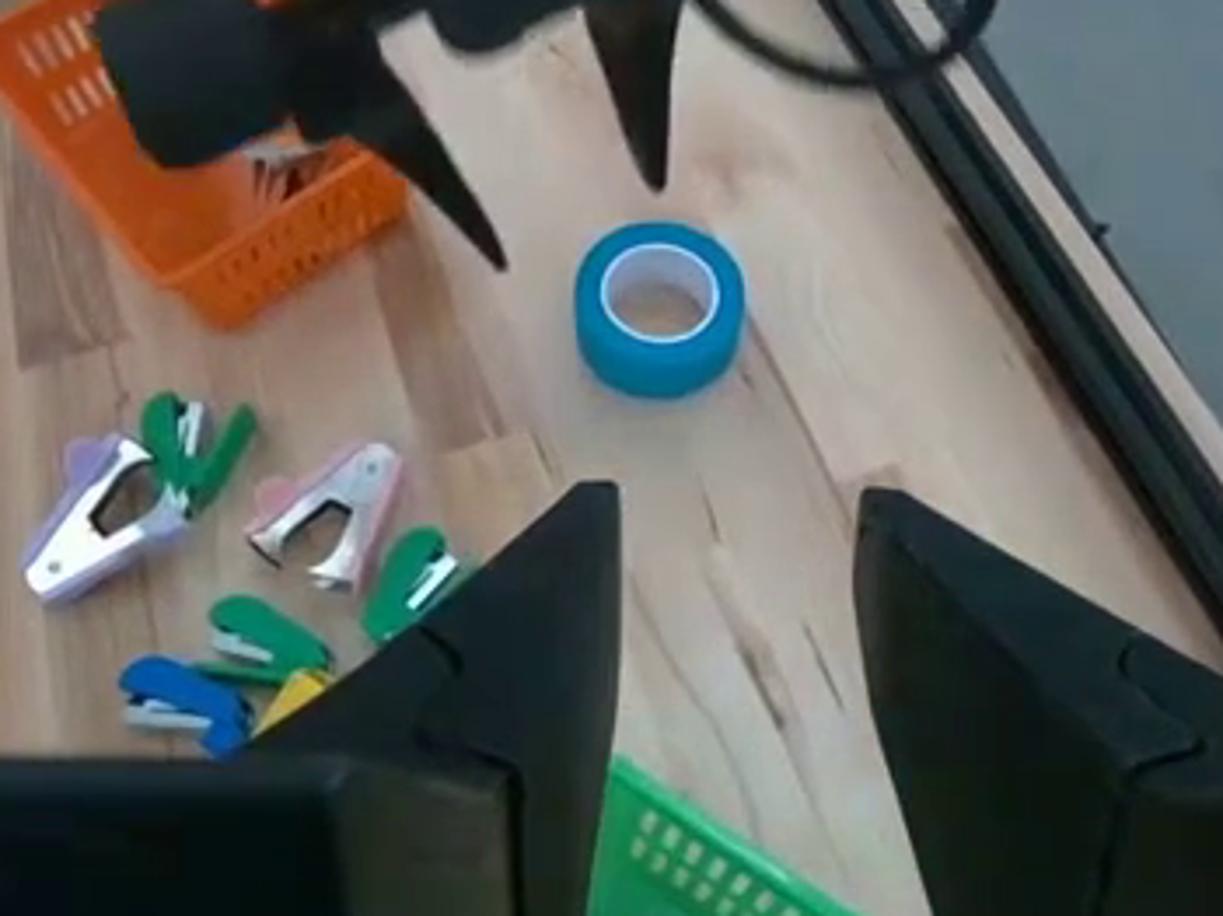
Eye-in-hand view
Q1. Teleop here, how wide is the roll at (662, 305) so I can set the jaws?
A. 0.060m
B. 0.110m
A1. A

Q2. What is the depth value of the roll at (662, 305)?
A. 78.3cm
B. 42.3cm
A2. B

